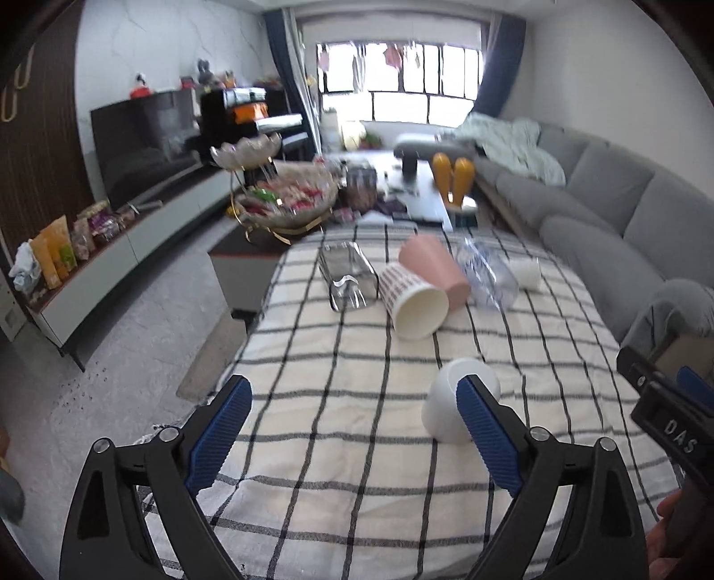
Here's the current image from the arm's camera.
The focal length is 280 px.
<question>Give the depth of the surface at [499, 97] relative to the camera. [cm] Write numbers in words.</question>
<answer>two hundred twenty centimetres</answer>
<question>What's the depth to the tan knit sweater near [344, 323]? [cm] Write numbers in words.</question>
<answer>not found</answer>
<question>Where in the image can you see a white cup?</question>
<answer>[446, 402]</answer>
